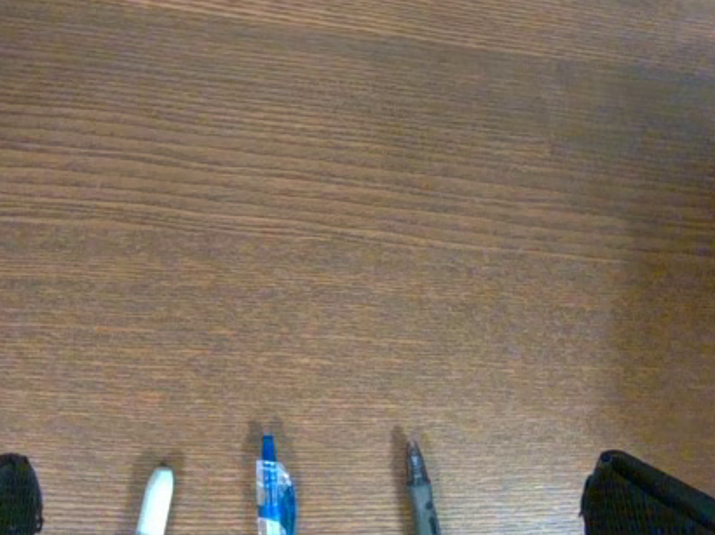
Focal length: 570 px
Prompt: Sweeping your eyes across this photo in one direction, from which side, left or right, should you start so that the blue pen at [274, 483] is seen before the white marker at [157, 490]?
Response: Right

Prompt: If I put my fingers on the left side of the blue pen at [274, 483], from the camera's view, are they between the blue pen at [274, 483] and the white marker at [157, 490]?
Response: Yes

